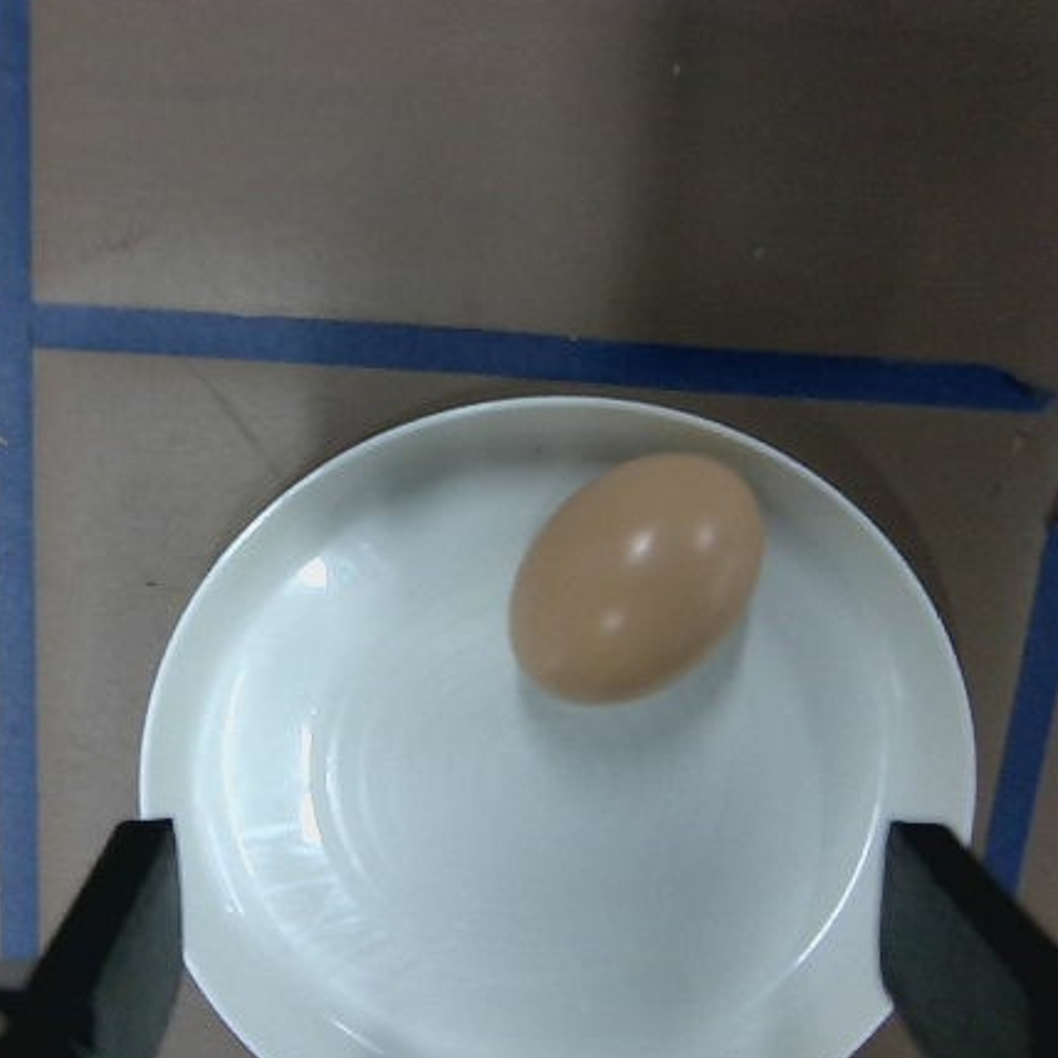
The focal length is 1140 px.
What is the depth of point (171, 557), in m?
0.260
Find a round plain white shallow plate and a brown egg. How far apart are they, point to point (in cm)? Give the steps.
Round plain white shallow plate: pixel (456, 871), depth ≈ 26.9 cm
Brown egg: pixel (641, 569), depth ≈ 22.8 cm
Difference across the image ≈ 8.2 cm
Depth difference = 26.9 - 22.8 = 4.1 cm
Distance = √(difference across the image² + depth difference²) = √(8.2² + 4.1²) = 9.2 cm
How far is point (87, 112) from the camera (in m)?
0.240
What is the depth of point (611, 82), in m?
0.236
